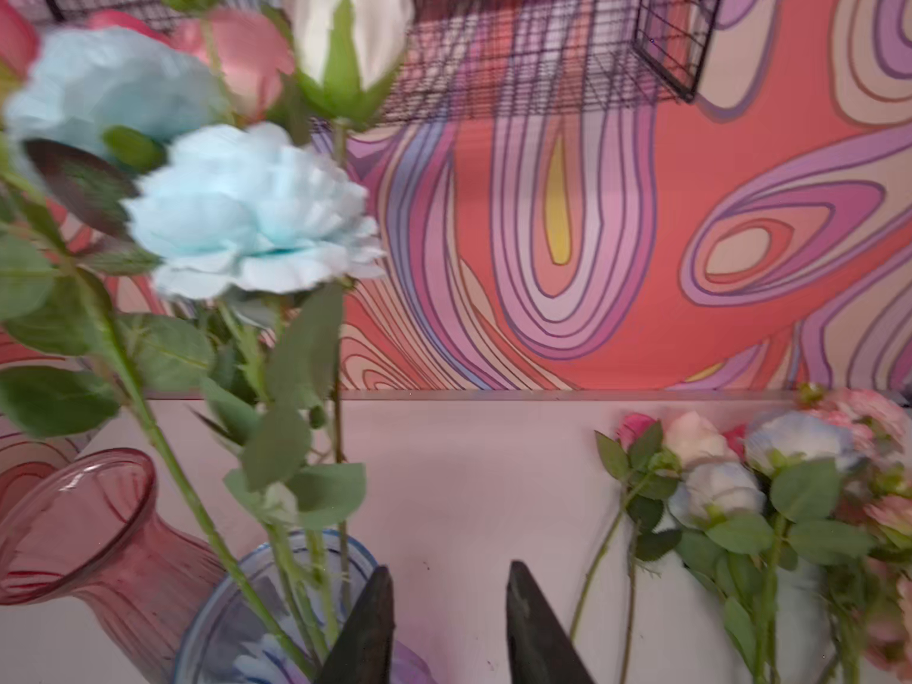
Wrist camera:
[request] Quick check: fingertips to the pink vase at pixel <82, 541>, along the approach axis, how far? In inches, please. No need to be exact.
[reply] About 6 in, forward only.
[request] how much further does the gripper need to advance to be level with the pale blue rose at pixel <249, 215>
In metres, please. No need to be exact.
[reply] Approx. 0.06 m.
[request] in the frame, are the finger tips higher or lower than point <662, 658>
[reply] In the frame, the finger tips appear higher than point <662, 658>.
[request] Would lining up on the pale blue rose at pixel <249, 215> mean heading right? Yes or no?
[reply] No.
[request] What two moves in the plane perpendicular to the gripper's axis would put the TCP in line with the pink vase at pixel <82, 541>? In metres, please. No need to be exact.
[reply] Move the gripper 0.26 m left and 0.15 m down.
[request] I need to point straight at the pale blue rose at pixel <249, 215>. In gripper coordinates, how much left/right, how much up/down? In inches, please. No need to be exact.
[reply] Go 2 in left and 3 in up.
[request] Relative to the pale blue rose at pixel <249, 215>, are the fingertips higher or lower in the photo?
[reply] In the photo, the fingertips appear lower than the pale blue rose at pixel <249, 215>.
